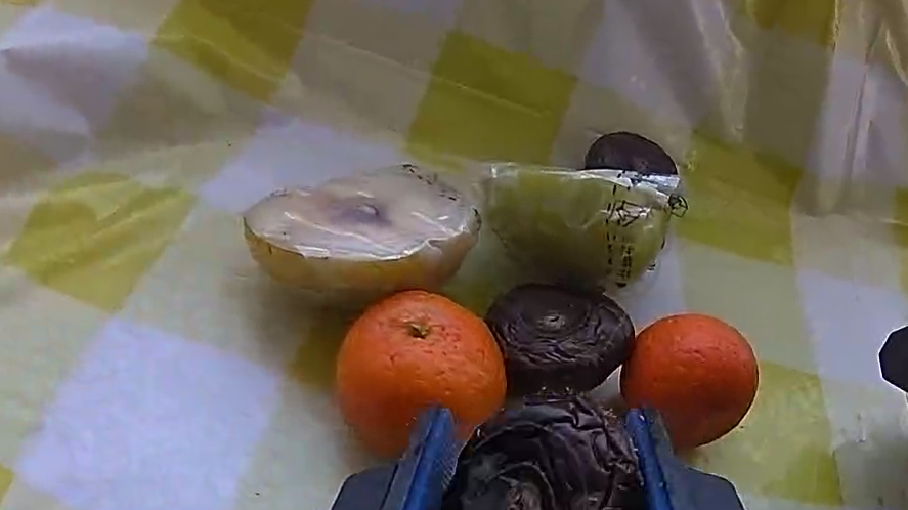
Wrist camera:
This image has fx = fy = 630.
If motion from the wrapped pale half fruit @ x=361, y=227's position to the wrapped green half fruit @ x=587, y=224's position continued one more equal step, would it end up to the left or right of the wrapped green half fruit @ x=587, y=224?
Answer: Right.
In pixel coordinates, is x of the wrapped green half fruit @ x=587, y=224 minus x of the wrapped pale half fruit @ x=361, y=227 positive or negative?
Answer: Positive.
